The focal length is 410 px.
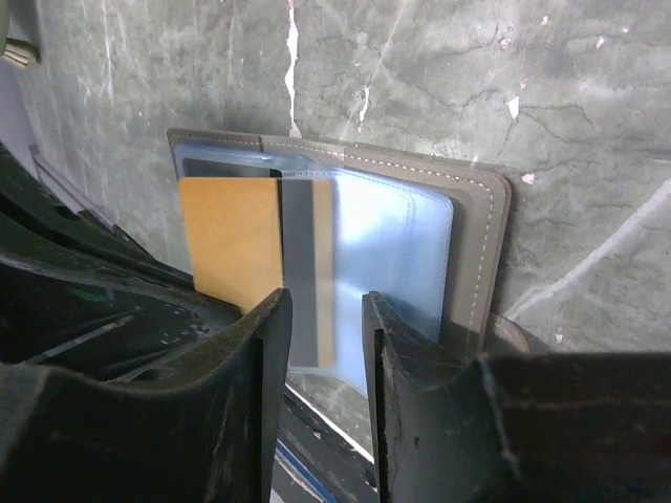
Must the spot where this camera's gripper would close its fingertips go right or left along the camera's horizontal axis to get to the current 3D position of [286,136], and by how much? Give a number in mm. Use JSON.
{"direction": "left", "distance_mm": 19}

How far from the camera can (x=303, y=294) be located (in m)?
0.16

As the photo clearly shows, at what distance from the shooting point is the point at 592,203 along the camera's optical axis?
0.308 ft

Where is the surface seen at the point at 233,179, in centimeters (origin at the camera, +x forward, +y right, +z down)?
(14.1, -3.8, -2.4)

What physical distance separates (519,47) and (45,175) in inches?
24.61

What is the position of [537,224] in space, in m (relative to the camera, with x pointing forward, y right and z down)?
(0.105, 0.049, -0.006)

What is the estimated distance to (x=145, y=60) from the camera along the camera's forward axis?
0.23 metres

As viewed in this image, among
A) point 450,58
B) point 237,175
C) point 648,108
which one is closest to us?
point 648,108

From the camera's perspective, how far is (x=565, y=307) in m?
0.11

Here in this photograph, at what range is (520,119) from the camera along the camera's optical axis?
3.92 inches

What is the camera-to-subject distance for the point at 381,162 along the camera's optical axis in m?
0.13

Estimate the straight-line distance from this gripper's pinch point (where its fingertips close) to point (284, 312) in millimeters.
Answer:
22

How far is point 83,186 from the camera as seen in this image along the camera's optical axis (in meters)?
0.42

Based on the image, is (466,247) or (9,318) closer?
(466,247)

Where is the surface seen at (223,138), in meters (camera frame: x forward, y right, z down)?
(0.176, -0.051, -0.047)

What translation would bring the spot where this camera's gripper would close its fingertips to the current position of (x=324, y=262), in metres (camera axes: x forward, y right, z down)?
(0.006, -0.004, -0.012)

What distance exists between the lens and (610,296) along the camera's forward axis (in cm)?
9.8

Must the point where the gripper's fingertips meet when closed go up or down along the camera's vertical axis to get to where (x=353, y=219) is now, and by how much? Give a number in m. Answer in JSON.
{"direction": "up", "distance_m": 0.027}

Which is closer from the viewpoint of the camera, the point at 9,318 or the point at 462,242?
the point at 462,242

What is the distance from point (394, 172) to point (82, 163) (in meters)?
0.38

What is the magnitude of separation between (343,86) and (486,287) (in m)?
0.08

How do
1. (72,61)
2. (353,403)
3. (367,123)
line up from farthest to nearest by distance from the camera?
(72,61) > (353,403) > (367,123)

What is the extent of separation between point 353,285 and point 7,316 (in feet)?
0.40

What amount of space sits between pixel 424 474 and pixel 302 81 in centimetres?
13.4

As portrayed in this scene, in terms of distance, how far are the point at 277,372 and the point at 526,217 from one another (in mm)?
78

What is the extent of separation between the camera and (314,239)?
0.499ft

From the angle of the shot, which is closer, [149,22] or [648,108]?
[648,108]
